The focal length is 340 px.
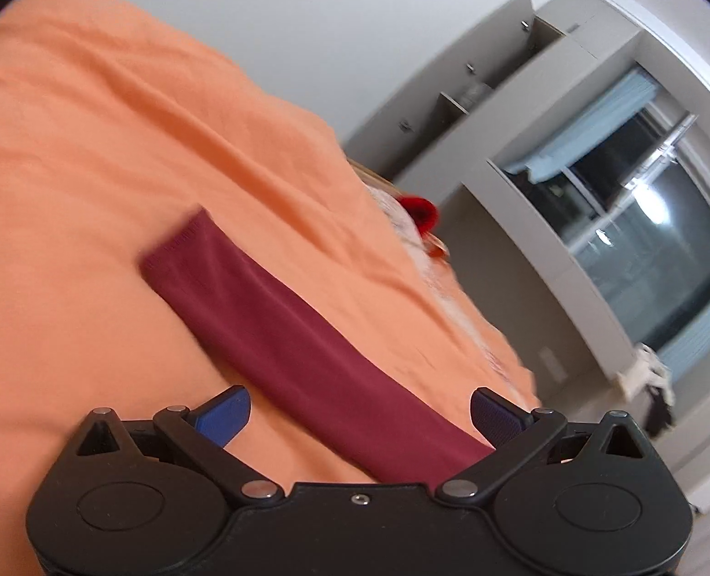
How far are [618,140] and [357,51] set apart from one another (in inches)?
74.01

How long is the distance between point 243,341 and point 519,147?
2.022 meters

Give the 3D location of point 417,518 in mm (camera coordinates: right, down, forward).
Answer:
(11, 42, 52)

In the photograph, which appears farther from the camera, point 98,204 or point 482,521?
point 98,204

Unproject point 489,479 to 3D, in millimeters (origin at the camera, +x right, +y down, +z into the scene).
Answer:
(29, 40, 61)

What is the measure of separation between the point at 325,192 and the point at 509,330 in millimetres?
2003

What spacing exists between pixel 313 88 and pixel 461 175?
0.904m

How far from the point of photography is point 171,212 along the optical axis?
220mm

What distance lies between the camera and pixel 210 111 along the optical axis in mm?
306

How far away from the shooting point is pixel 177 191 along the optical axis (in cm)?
24.1

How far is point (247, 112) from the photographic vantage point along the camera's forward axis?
348 mm

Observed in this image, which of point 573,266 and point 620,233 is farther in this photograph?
point 620,233

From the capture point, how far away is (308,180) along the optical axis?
1.437ft

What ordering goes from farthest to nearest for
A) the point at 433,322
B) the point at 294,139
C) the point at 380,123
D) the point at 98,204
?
the point at 380,123 → the point at 433,322 → the point at 294,139 → the point at 98,204

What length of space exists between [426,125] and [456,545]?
2.295 m

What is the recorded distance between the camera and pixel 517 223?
5.296 feet

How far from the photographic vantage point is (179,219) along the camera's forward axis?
22.4cm

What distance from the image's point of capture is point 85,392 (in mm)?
103

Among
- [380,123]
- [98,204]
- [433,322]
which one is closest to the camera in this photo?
[98,204]

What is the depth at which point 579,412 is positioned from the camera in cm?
141.9

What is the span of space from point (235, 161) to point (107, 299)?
0.231m

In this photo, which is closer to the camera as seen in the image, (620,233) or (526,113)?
(526,113)

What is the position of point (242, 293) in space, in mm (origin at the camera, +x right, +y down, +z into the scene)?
(-71, 3, 210)
